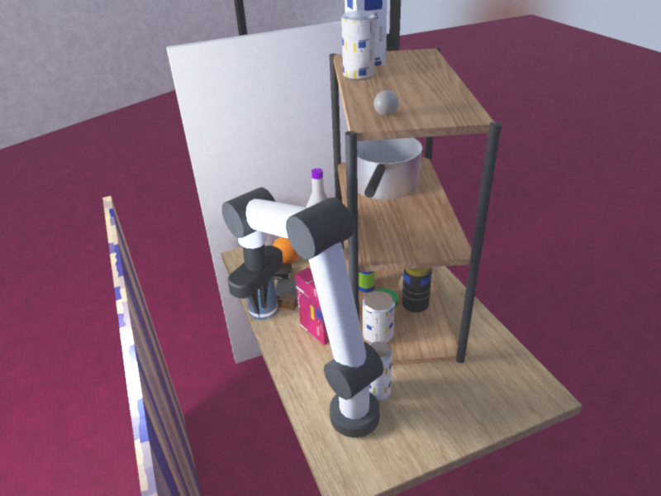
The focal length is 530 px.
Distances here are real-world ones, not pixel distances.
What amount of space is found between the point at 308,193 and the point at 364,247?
775 millimetres

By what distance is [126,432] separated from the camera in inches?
74.61

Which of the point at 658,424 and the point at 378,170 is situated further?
the point at 658,424

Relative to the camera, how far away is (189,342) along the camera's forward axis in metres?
2.243

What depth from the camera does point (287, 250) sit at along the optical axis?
149.8 centimetres

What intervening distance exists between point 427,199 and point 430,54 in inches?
12.94

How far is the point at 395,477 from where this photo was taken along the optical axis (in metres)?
1.000

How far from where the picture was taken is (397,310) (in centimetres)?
134.7

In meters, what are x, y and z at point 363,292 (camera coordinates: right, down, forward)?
(0.089, 0.118, 1.408)

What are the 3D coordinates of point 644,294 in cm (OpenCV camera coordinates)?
(140.1, 20.9, 236.4)

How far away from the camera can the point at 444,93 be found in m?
1.010

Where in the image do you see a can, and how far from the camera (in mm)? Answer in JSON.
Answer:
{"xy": [359, 45], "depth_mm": 1043}

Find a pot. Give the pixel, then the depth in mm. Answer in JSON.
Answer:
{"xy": [393, 174], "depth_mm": 1204}

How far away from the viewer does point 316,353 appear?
1.261 meters

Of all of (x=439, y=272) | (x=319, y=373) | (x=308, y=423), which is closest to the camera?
(x=308, y=423)

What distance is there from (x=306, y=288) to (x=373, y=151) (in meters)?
0.397

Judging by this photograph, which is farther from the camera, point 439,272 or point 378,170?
point 439,272

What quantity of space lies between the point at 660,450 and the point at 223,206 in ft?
5.444

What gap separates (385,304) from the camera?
1.204 metres

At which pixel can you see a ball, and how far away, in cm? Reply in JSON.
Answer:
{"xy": [386, 102], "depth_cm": 90.2}
